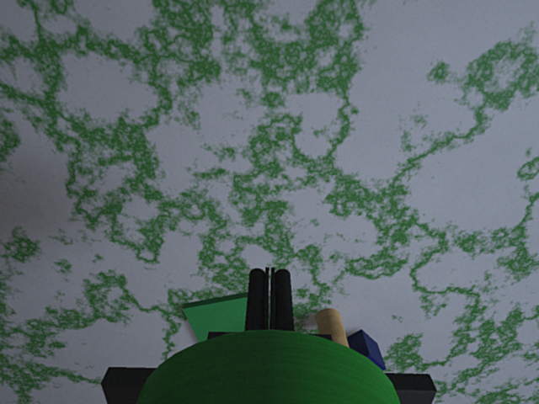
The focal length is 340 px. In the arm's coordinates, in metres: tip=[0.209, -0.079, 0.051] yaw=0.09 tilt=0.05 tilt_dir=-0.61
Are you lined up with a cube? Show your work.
Cube: pixel (366, 348)
Where the gripper would land: (265, 178)
Error right in the picture ≈ 0.092 m
Error up in the picture ≈ -0.153 m
Picture right, in the arm's axes = (cos(yaw), sin(yaw)) = (cos(0.09), sin(0.09)) = (0.996, 0.090)
Picture up, in the arm's axes = (-sin(yaw), cos(yaw)) = (-0.090, 0.996)
Move = error right × picture right + error up × picture up = 0.092 × (0.996, 0.090) + (-0.153) × (-0.090, 0.996) = (0.105, -0.144) m
Goal = tip + move = (0.209, -0.079) + (0.105, -0.144) = (0.314, -0.223) m
Length of the move = √(0.105² + (-0.144)²) = 0.178 m
Lined up (within 0.02 m)? 0.178 ≥ 0.02, so no
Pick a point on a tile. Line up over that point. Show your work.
Tile: pixel (216, 315)
Where the gripper would land: (265, 178)
Error right in the picture ≈ -0.039 m
Error up in the picture ≈ -0.127 m
Picture right, in the arm's axes = (cos(yaw), sin(yaw)) = (cos(0.09), sin(0.09)) = (0.996, 0.090)
Picture up, in the arm's axes = (-sin(yaw), cos(yaw)) = (-0.090, 0.996)
Move = error right × picture right + error up × picture up = -0.039 × (0.996, 0.090) + (-0.127) × (-0.090, 0.996) = (-0.027, -0.130) m
Goal = tip + move = (0.209, -0.079) + (-0.027, -0.130) = (0.182, -0.209) m
Length of the move = √((-0.027)² + (-0.130)²) = 0.133 m
Lined up already (within 0.02 m)? 0.133 ≥ 0.02, so no
